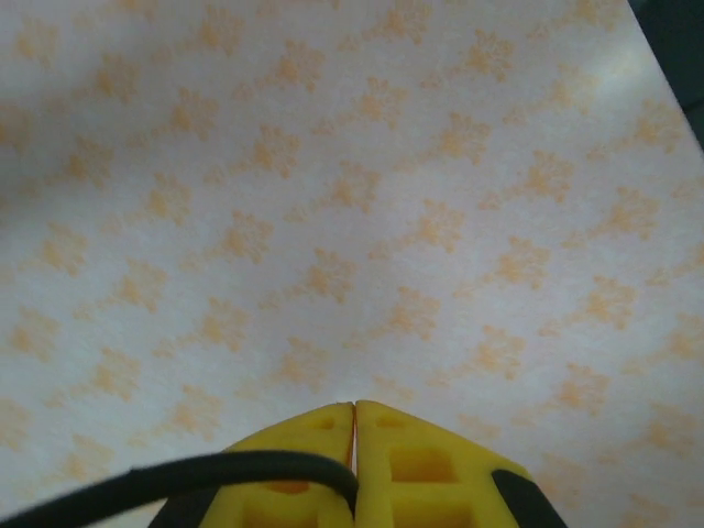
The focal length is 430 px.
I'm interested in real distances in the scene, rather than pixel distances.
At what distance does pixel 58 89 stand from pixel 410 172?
1.256 ft

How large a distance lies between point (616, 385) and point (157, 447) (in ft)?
1.56

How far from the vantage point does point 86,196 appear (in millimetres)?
448

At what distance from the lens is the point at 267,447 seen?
7.0cm

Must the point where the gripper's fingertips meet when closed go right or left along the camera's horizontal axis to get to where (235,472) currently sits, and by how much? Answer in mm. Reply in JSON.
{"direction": "left", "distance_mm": 18}

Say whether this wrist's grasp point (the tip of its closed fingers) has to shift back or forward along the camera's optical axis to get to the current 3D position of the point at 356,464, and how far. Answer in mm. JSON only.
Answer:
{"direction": "back", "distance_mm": 26}

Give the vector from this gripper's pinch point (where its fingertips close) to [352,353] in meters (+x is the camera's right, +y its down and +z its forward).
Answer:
(-0.004, 0.060, 0.347)

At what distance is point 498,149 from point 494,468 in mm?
429

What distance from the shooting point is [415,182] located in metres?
0.45

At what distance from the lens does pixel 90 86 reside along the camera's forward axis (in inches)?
17.78

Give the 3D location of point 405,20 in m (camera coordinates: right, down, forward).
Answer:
(0.052, -0.255, 0.453)

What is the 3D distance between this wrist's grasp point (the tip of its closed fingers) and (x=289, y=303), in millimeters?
356

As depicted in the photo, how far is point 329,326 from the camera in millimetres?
441

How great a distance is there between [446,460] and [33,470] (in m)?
0.54

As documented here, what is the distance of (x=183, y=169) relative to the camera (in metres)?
0.45

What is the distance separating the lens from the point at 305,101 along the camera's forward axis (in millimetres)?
450

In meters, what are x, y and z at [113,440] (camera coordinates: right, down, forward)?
(-0.250, 0.185, 0.438)

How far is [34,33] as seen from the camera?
0.45 meters

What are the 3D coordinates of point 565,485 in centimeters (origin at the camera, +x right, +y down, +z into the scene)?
(21.2, 22.8, 43.2)

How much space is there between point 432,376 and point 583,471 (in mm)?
180

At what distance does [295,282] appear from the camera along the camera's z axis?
0.44 meters

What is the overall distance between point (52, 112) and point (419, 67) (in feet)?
1.28
